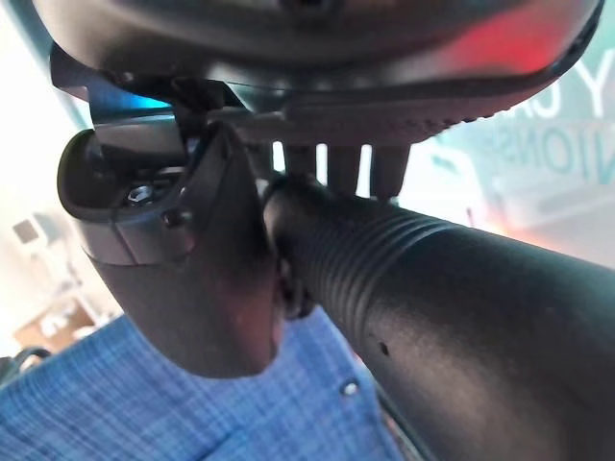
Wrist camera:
Tell me: pixel (400, 310) or pixel (306, 315), which is nearer the camera?
pixel (400, 310)
Where along the depth axis is pixel (291, 306), counting from the camera? No need to be exact. Write numbers in words.
ten centimetres
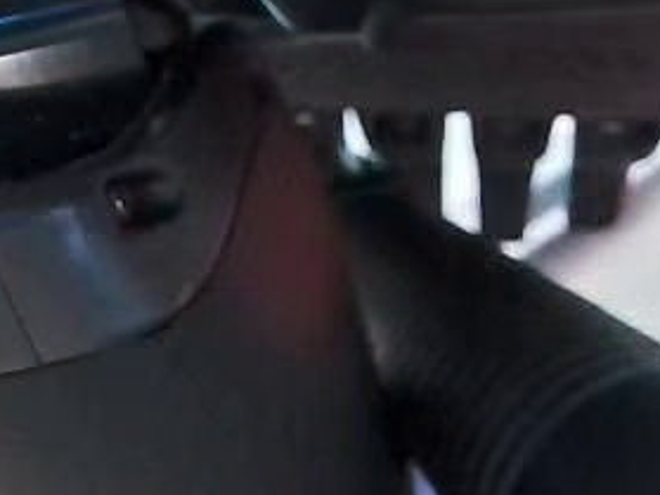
Where along the depth axis is pixel (43, 143), counting from the camera? No need to be exact. Write numbers in words.
six centimetres
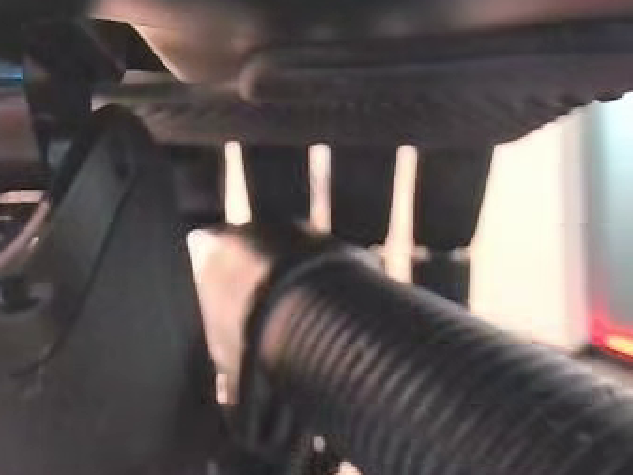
Where along the depth axis is pixel (230, 34), counting from the camera? No need to be exact. Write numbers in words.
seven centimetres
